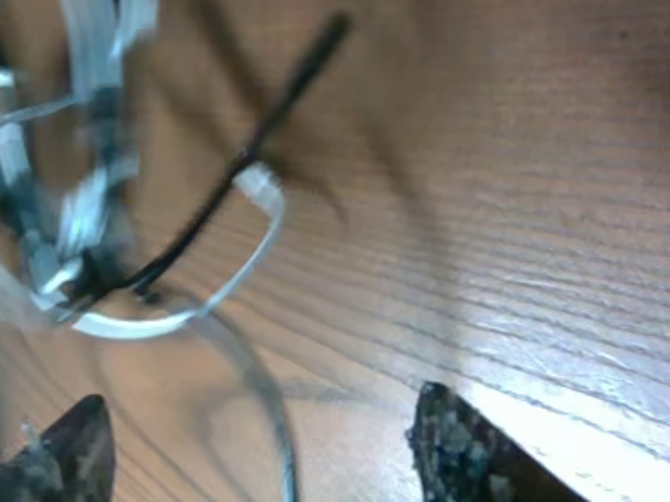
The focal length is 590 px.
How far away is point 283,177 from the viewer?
23.5cm

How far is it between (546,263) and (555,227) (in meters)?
0.011

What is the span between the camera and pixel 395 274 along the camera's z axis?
8.19 inches

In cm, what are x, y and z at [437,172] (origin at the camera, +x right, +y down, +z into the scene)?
(3.2, -2.5, 19.7)

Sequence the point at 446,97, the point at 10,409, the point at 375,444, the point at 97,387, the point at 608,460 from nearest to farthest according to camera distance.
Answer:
the point at 608,460, the point at 446,97, the point at 375,444, the point at 97,387, the point at 10,409

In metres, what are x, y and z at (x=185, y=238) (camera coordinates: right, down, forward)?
(-0.070, -0.006, 0.271)

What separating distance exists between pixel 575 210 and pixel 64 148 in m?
0.279

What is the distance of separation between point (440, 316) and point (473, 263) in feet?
0.068

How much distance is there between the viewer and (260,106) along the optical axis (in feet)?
0.787

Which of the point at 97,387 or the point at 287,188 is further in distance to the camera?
the point at 97,387

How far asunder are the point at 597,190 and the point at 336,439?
0.125m

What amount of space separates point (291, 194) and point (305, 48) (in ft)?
0.183

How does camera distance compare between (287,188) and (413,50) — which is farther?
(287,188)

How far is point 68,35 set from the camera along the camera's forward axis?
1.065 ft

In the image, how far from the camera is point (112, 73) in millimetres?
300

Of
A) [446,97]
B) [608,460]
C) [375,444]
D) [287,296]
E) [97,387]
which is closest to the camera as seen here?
[608,460]

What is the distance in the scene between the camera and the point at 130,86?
0.956 feet

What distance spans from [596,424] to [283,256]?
12.0 cm

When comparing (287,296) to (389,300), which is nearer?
(389,300)

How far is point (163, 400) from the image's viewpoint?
0.288 m

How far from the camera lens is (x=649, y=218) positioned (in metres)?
0.164

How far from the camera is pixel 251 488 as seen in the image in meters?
0.255

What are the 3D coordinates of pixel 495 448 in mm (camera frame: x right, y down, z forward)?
(21, 26, 82)
